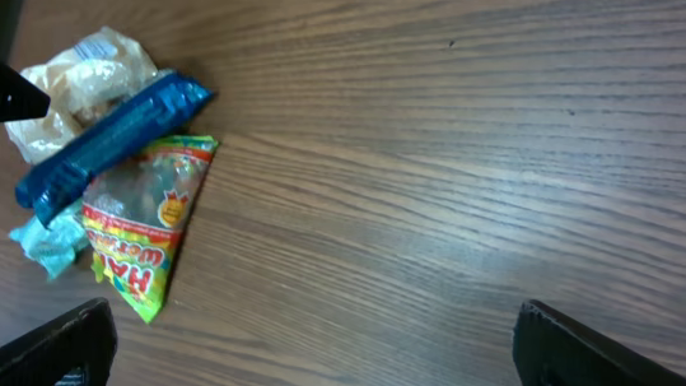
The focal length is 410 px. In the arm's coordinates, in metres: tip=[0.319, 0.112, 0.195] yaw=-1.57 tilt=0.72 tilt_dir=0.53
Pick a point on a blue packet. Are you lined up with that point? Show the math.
Blue packet: at (167, 103)
Where the gripper would land if it went straight down: (437, 271)
Gap right in the image ≈ -0.220 m
Gap up in the image ≈ 0.139 m
Image right, in the arm's axes = (cos(yaw), sin(yaw)) = (cos(-1.57), sin(-1.57)) = (0.001, -1.000)
Image up, in the arm's axes = (-sin(yaw), cos(yaw)) = (1.000, 0.001)
Move = gap right × image right + gap up × image up = -0.220 × (0.001, -1.000) + 0.139 × (1.000, 0.001) = (0.139, 0.220) m
Goal = tip + move = (0.319, 0.112) + (0.139, 0.220) = (0.458, 0.332) m
Distance to move = √(0.139² + 0.220²) = 0.260 m
Lined up (within 0.02 m)? 0.260 ≥ 0.02, so no
